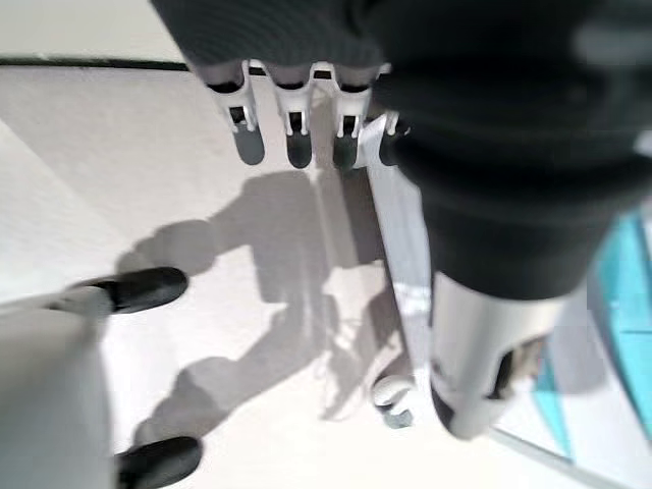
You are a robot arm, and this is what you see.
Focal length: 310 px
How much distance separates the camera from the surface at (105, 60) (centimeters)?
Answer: 57.6 cm
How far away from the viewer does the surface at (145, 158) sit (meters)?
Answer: 0.594 m
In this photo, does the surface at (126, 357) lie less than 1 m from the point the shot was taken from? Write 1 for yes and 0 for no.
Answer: 1
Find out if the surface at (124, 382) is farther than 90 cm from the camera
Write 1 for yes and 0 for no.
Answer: 0
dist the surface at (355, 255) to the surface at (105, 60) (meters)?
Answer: 0.596 m
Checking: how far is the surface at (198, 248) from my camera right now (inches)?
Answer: 24.0 in
